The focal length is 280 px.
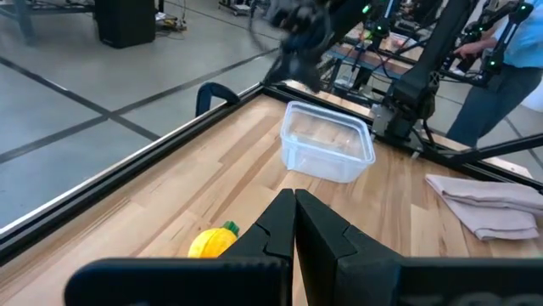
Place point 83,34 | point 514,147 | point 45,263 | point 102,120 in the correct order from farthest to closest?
point 83,34 > point 102,120 > point 514,147 > point 45,263

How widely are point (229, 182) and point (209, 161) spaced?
6.0 cm

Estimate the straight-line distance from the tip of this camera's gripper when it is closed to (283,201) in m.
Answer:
0.02

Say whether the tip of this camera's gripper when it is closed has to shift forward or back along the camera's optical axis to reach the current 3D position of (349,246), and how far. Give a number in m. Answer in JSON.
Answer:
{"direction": "back", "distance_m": 0.047}

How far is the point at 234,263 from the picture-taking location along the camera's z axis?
3.4 centimetres

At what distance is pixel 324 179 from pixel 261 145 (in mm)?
141

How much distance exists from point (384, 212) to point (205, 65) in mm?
3456

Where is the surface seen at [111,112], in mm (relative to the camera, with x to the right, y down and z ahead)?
(-1286, -342, 2167)

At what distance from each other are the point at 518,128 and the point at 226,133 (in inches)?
166.12

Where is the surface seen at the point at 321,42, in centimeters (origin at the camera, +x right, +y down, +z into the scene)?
(7.0, -16.3, 39.4)

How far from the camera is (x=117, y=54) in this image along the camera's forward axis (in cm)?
317.5

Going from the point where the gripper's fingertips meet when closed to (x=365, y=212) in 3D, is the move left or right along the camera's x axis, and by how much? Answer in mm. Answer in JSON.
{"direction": "right", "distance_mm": 142}

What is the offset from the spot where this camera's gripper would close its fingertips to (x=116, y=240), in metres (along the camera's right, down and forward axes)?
(-0.192, 0.079, 0.207)

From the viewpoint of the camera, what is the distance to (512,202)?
0.52m

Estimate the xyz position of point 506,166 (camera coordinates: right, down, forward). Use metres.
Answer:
(0.603, 0.027, 0.702)

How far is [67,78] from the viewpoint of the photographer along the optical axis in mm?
2453

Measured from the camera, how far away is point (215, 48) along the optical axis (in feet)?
13.58

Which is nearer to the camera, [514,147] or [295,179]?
[295,179]

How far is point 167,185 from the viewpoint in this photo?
1.323 ft

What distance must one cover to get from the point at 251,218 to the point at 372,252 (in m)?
0.34

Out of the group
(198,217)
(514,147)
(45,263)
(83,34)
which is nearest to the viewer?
(45,263)

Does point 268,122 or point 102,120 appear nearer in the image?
point 268,122

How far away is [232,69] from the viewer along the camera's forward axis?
3602mm

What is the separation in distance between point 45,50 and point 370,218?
3667 millimetres

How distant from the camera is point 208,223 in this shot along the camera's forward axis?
36.6 centimetres

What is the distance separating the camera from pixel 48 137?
177.3 cm

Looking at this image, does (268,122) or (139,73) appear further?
(139,73)
